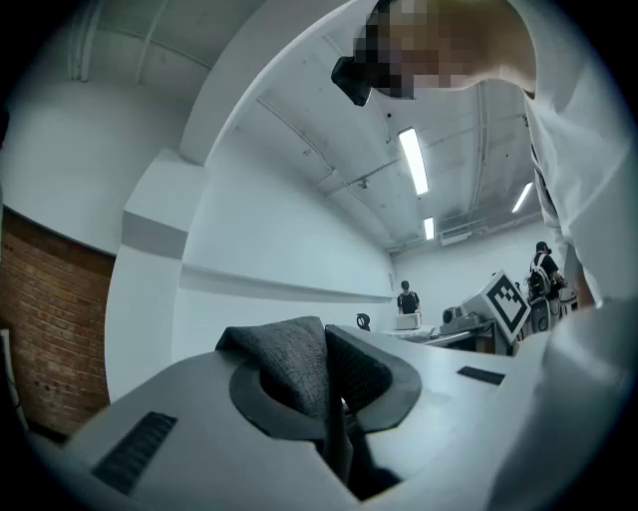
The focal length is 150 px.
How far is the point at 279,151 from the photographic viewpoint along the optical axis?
1.825 m

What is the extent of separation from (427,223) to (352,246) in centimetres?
189.0

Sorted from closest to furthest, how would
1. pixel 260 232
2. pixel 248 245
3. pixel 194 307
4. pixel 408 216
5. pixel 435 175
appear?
pixel 194 307 → pixel 248 245 → pixel 260 232 → pixel 435 175 → pixel 408 216

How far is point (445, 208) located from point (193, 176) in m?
4.744

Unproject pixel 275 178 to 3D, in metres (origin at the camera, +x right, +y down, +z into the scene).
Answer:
(-0.544, -0.944, 1.737)

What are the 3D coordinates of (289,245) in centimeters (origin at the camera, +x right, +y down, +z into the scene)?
(-32.3, -9.3, 163.2)

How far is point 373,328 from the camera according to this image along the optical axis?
2.975 metres

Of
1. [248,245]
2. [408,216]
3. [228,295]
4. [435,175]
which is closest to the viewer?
[228,295]

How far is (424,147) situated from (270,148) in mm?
2295

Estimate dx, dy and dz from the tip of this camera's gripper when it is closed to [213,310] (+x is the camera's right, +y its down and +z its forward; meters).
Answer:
(-0.825, 0.393, 0.883)

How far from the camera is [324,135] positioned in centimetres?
176.0

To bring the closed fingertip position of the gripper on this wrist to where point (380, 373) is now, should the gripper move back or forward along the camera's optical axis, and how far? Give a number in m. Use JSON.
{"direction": "back", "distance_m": 0.054}

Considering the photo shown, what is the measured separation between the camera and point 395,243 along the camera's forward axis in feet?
14.696

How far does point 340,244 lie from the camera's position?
8.314 ft

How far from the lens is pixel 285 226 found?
1.659 metres

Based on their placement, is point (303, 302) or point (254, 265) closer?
point (254, 265)

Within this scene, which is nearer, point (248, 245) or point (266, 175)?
point (248, 245)

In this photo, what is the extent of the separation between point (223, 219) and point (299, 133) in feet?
4.630

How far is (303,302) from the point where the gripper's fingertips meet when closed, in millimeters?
1718

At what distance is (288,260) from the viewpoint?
1.555m

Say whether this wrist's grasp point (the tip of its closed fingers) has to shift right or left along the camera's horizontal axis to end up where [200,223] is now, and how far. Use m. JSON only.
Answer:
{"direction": "left", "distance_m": 0.902}

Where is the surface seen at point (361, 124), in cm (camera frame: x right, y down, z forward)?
(54.7, -167.6, 156.7)

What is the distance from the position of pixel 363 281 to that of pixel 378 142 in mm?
2398

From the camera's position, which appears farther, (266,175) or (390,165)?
(390,165)

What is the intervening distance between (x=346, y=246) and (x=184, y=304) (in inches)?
94.29

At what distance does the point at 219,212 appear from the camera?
1.104 meters

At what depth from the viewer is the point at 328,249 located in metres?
2.209
